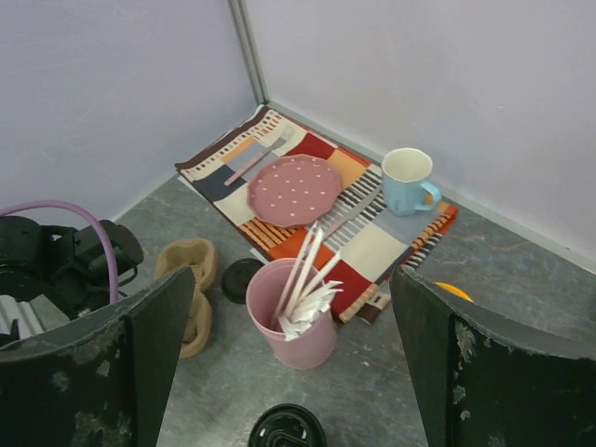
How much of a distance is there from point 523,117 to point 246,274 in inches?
20.02

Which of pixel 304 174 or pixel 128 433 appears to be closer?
pixel 128 433

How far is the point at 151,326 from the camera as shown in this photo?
0.107 meters

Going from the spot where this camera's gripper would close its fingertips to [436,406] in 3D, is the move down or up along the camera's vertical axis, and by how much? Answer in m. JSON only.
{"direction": "down", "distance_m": 0.032}

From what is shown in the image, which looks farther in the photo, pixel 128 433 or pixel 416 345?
pixel 416 345

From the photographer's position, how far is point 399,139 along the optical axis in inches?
29.41

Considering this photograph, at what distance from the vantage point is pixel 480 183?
67.0cm

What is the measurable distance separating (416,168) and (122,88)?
24.05 inches

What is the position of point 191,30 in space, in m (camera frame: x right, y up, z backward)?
(-0.230, 0.425, -0.791)

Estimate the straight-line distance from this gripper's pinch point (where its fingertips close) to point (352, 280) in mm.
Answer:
494

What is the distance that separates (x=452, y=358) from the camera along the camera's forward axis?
3.67 inches

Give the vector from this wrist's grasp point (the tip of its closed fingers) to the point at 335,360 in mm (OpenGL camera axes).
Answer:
(62, -189, -408)

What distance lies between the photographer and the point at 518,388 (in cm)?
6.6

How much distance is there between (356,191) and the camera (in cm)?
74.6

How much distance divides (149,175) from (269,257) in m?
0.423

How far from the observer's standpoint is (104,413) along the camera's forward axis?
0.264 feet

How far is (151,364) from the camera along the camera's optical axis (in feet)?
0.350

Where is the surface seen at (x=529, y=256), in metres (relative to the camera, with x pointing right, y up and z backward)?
(0.392, -0.054, -0.607)

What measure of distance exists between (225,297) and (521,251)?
0.519 meters

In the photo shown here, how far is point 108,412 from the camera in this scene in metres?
0.082

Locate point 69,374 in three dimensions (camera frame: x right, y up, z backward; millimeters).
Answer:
(-43, -28, -68)

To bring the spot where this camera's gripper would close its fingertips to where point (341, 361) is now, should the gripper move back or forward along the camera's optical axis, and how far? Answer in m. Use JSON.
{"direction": "forward", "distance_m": 0.406}

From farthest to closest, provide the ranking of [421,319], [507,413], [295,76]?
[295,76]
[421,319]
[507,413]

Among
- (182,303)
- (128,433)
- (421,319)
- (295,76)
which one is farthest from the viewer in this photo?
(295,76)

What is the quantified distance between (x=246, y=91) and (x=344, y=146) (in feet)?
1.105

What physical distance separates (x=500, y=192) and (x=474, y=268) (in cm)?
15.3

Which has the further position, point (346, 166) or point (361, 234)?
point (346, 166)
